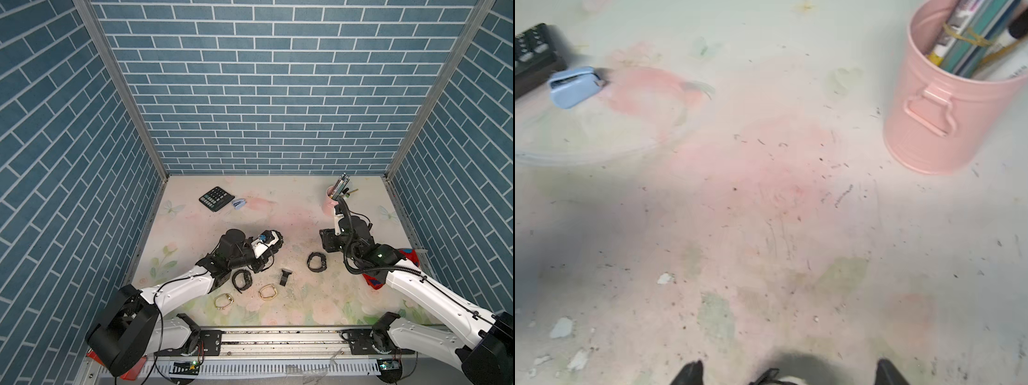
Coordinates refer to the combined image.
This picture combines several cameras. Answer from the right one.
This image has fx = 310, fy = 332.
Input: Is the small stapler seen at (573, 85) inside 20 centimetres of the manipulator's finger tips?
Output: no
